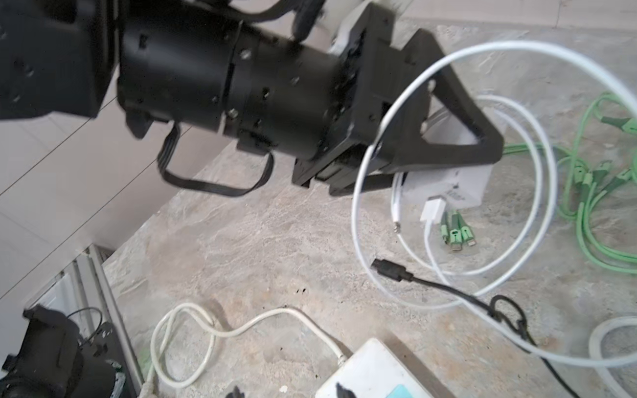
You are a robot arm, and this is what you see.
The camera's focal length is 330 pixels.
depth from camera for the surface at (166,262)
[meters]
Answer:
Approx. 0.503 meters
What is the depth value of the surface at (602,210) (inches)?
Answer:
Approx. 13.3 inches
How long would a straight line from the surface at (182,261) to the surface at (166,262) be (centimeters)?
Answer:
Approx. 3.3 centimeters
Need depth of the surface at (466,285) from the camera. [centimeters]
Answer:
Approx. 33.5 centimeters
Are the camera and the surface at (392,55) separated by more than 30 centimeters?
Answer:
No
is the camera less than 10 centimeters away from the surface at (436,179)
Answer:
No
